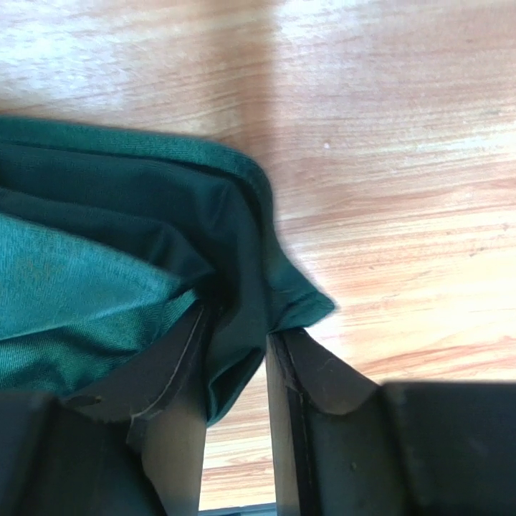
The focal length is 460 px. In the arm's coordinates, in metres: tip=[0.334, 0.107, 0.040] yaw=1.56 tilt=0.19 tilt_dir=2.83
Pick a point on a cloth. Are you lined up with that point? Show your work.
Cloth: pixel (97, 224)
Going straight down, the gripper lands at: (237, 309)
Gap right in the image ≈ -0.042 m
Gap up in the image ≈ 0.025 m
Image right, in the arm's axes = (cos(yaw), sin(yaw)) = (cos(1.56), sin(1.56)) = (0.011, 1.000)
Image up, in the arm's axes = (-sin(yaw), cos(yaw)) = (-1.000, 0.011)
Move = gap right × image right + gap up × image up = -0.042 × (0.011, 1.000) + 0.025 × (-1.000, 0.011) = (-0.025, -0.042) m
New position = tip + move = (0.334, 0.107) + (-0.025, -0.042) = (0.309, 0.065) m
Distance to move = √((-0.025)² + (-0.042)²) = 0.049 m
Lined up (within 0.02 m)? 0.049 ≥ 0.02, so no
